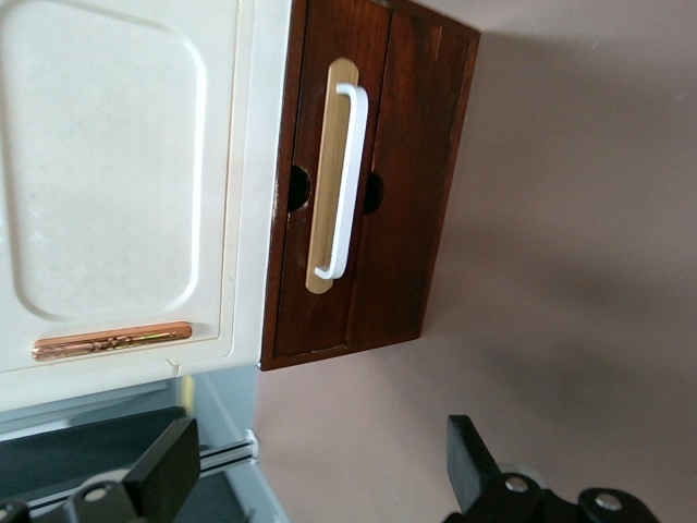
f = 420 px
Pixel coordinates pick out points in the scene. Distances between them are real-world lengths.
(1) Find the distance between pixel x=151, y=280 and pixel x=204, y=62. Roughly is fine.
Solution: 164 millimeters or so.
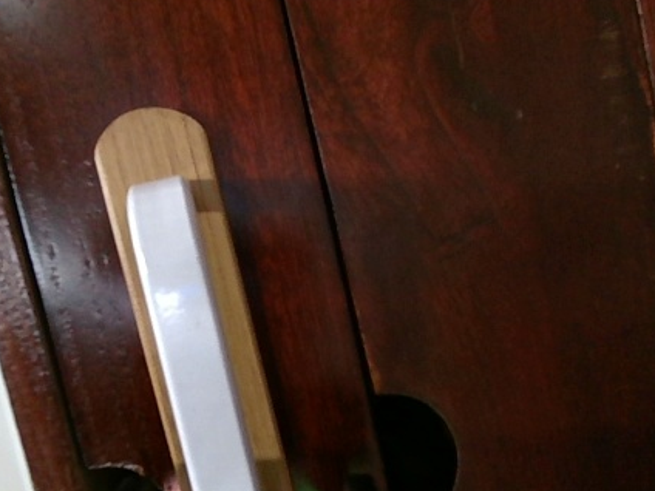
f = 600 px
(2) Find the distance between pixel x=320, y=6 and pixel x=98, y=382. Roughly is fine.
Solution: 117 millimeters or so.
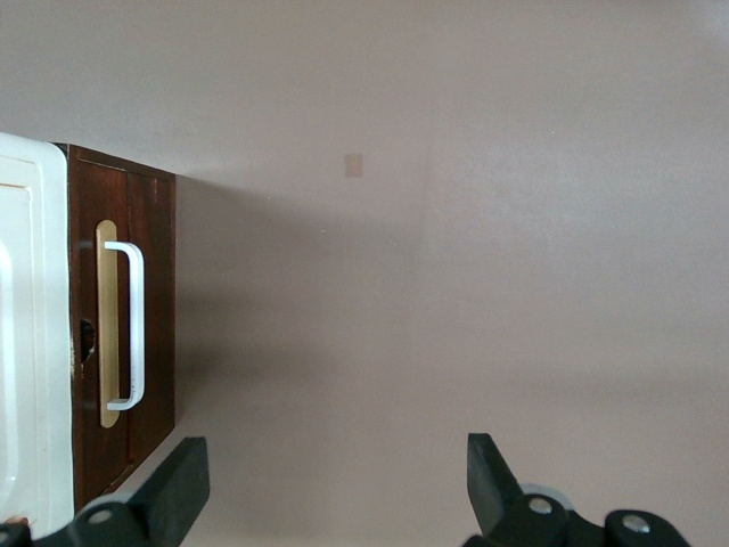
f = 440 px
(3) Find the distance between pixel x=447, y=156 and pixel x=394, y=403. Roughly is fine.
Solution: 337 millimeters or so.
